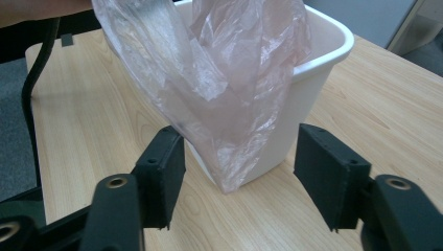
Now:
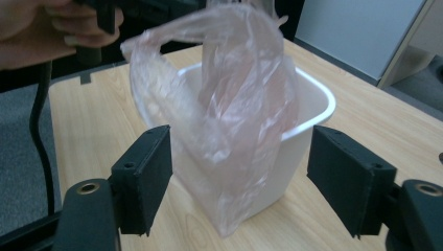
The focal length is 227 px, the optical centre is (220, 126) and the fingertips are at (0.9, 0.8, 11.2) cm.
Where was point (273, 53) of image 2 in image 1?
out of view
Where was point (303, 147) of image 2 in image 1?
[316, 89]
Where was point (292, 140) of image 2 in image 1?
[304, 77]
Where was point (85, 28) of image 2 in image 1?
out of view
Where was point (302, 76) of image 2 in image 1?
[310, 12]
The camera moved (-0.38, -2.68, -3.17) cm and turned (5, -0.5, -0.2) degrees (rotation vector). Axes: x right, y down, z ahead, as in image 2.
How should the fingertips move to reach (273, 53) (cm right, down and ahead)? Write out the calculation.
In image 1: out of view, so can't triangulate
Depth ≈ 15.8 cm
Right of the camera = (x - centre x) * depth / focal length = (273 - 220) * 15.8 / 227 = 3.7 cm
Down from the camera = (y - centre y) * depth / focal length = (53 - 126) * 15.8 / 227 = -5.1 cm
From the fingertips = (right, down, depth) - fingertips = (3.7, -5.1, 15.8) - (0.9, 0.8, 11.2) = (2.8, -5.9, 4.6) cm
Between the fingers? no
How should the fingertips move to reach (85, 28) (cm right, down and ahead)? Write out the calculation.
In image 1: out of view, so can't triangulate
Depth ≈ 21.6 cm
Right of the camera ≈ -13.0 cm
Down from the camera ≈ -9.3 cm
From the fingertips = (right, down, depth) - fingertips = (-13.0, -9.3, 21.6) - (0.9, 0.8, 11.2) = (-13.9, -10.1, 10.4) cm
Between the fingers? no
